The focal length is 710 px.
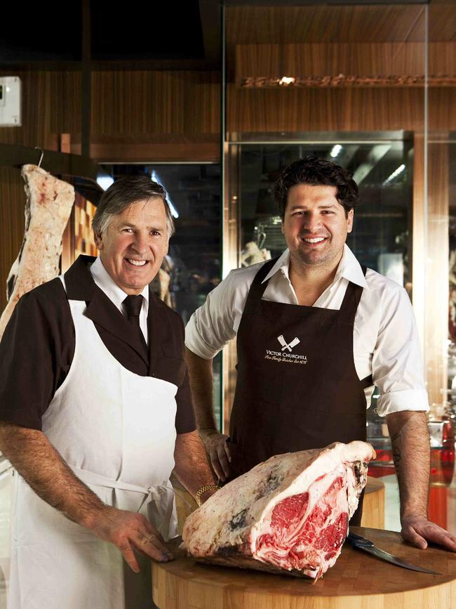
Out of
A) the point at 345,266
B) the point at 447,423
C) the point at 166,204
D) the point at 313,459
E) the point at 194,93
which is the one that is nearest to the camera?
the point at 313,459

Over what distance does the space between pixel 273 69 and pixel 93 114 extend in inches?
49.5

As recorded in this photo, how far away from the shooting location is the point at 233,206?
353 centimetres

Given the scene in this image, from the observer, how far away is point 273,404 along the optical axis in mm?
1994

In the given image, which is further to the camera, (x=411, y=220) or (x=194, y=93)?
(x=194, y=93)

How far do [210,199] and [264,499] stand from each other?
348 centimetres

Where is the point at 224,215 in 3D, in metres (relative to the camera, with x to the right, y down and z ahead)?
(-0.02, -0.43, 3.50)

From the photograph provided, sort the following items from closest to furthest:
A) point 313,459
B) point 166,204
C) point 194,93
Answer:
1. point 313,459
2. point 166,204
3. point 194,93

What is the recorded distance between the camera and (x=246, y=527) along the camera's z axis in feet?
4.10

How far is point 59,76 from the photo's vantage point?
4254mm

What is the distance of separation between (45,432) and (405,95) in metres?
2.67

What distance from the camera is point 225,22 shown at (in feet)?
11.1

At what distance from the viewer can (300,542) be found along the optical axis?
1240mm

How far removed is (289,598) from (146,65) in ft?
12.0

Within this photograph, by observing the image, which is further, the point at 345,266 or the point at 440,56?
the point at 440,56

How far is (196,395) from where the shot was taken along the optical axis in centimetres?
243

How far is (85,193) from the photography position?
3.45m

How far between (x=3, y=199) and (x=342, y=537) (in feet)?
11.8

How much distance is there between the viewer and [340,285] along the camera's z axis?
2.05 meters

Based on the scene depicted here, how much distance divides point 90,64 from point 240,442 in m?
1.96

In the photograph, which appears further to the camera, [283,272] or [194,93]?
[194,93]

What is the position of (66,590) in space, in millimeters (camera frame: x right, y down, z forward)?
(-352, 621, 1554)

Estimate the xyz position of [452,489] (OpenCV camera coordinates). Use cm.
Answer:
(101, 84, 322)
